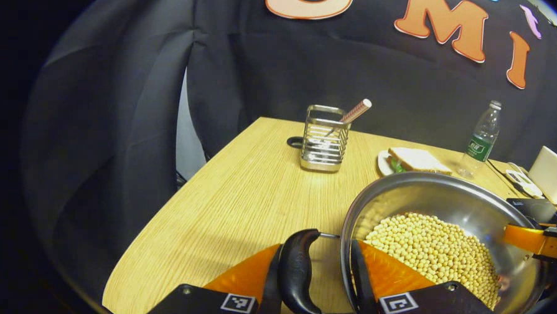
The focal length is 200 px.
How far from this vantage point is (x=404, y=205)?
0.203 meters

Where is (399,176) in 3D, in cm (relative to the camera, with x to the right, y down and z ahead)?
(13.7, 2.5, 19.3)

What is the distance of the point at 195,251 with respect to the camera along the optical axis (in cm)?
17.1

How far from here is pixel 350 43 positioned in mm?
438

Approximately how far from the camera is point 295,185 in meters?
0.287

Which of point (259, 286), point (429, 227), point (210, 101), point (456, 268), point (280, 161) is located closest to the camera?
point (259, 286)

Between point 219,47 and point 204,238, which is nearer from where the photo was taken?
point 204,238

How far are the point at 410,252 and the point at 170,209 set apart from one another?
0.291 m

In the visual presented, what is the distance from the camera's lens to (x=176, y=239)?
181 millimetres

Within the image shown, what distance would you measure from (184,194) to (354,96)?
1.691 ft

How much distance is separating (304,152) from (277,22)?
0.477m

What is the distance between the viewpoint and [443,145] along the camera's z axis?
508 millimetres

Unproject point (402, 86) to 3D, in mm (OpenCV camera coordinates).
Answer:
(349, -237, 451)

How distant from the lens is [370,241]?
0.174 m

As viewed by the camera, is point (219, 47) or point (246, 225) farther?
point (219, 47)

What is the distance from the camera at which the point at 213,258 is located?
0.546 ft

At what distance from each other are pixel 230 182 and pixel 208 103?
450mm

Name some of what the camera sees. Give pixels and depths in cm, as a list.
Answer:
- steel pot (435, 198): 19.5 cm
- wooden table (242, 198): 25.4 cm
